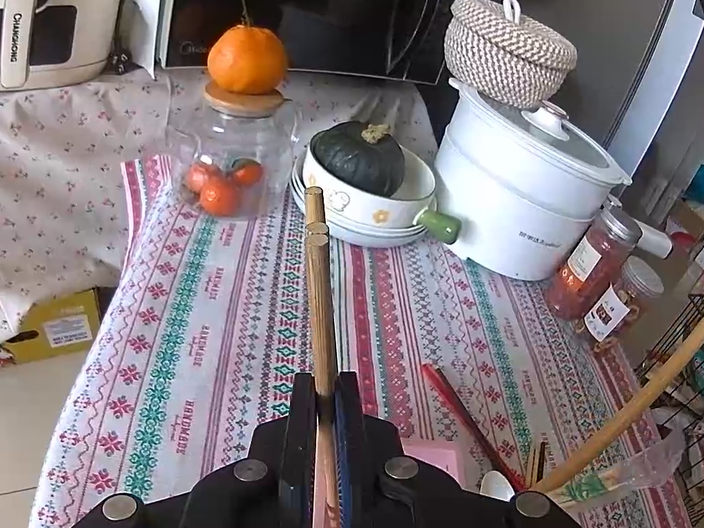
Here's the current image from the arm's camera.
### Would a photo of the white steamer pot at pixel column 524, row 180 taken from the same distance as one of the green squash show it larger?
yes

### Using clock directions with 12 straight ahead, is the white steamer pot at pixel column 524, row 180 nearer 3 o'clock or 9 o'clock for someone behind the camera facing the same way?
3 o'clock

